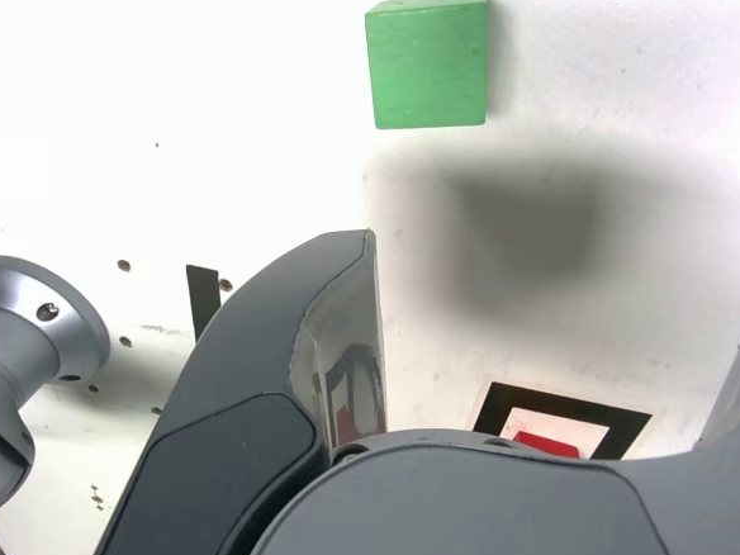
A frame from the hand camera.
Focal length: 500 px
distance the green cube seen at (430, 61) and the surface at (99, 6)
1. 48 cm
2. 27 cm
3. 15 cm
3
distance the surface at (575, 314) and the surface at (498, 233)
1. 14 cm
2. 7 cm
2
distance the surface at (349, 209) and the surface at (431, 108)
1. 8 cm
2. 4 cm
1
